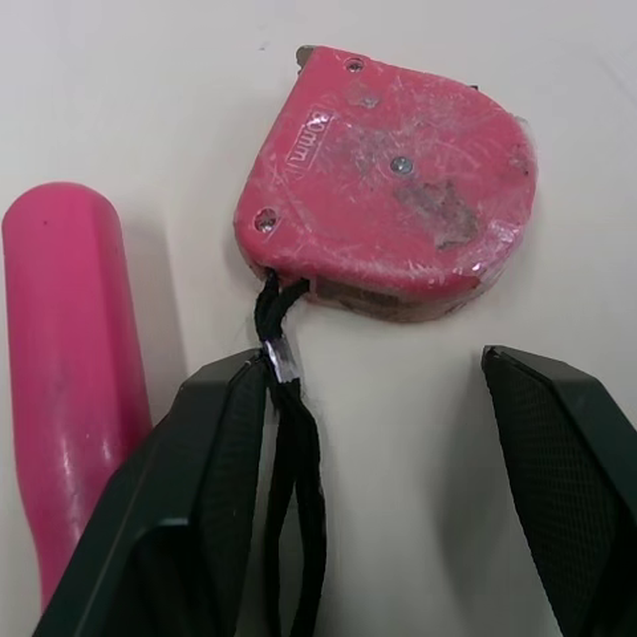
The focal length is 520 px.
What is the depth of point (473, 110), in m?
0.108
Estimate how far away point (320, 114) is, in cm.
10.9
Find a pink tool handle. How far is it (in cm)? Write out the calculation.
Position in the image: (63, 386)
Edges: (12, 400), (145, 387)
Span in the image = √((145 - 12)² + (400 - 387)²) = 134 px
True span ≈ 2.2 cm
Depth = focal length · true span / span in the image = 520 · 2.2 / 134 = 8.5 cm
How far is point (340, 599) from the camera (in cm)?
8.7
